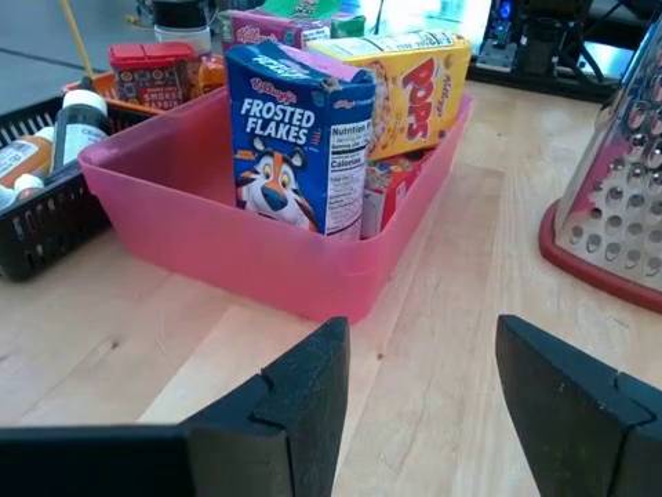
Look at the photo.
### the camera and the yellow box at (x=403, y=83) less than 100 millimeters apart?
nope

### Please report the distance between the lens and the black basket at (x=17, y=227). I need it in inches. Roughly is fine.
10 inches

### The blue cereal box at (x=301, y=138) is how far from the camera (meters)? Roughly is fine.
0.24 meters

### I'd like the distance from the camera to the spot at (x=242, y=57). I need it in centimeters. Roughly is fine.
24 centimeters

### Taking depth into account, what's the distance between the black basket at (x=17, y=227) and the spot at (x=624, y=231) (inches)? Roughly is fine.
14 inches

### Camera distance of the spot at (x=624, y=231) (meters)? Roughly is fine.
0.27 meters

